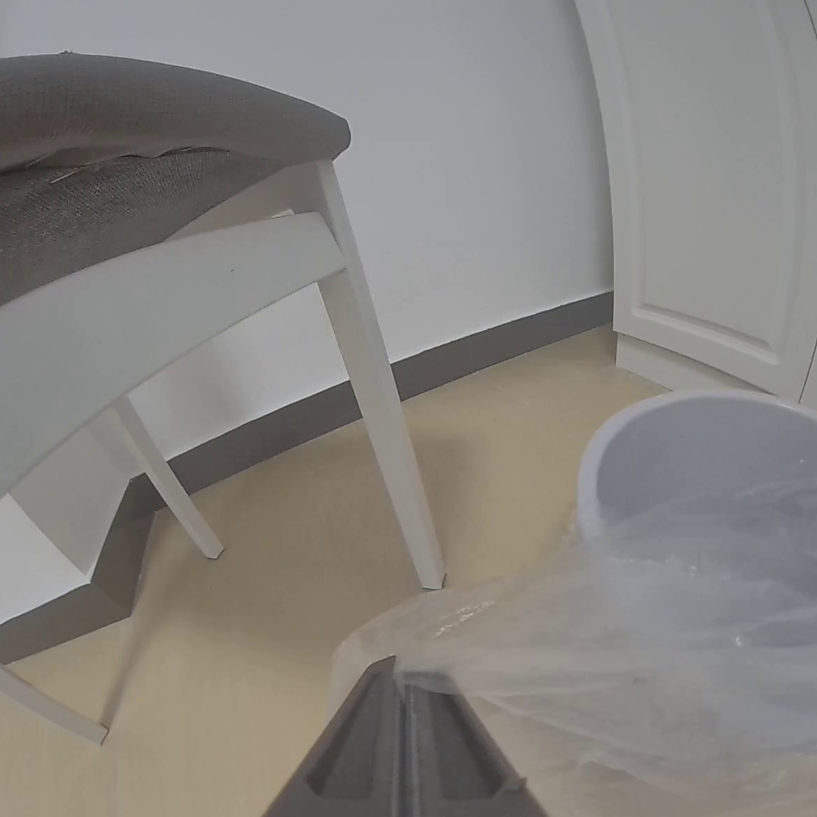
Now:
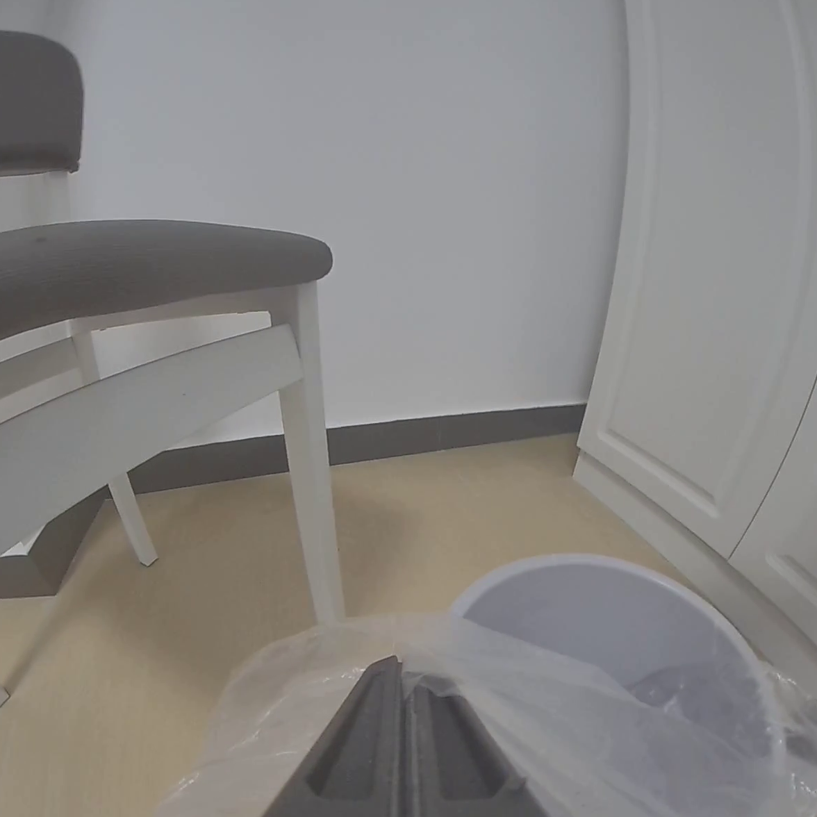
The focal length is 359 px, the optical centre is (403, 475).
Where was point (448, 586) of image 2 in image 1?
[529, 493]
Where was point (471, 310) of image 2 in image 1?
[470, 219]
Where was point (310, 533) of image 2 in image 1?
[387, 450]
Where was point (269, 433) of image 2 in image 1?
[301, 396]
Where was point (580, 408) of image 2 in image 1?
[606, 296]
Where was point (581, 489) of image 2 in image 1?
[629, 374]
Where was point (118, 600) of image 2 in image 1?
[195, 600]
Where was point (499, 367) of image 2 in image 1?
[514, 272]
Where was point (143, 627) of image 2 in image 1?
[228, 618]
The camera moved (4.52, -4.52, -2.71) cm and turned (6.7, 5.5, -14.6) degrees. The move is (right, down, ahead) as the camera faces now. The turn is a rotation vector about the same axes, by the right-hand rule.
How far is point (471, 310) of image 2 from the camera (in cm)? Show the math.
Match in image 1: (470, 219)
Lens distortion: too large to triangulate
Estimated depth ≈ 73.8 cm
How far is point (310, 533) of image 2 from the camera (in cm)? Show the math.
Match in image 1: (387, 450)
Lens distortion: small
Without the rotation = (387, 450) rotated by (-6.7, -5.5, 14.6) degrees = (354, 484)
Parallax in y = 484 - 533 = -49 px
Pixels from centre = 484 - 475 = 9 px
Depth = (focal length · move down - pixels from centre · move ahead) / parallax = (359 · (-4.52) - 9 · (-2.71)) / (-49) = (-1622.68 - (-24.39)) / (-49) = -1598.29 / (-49) = 32.6 cm
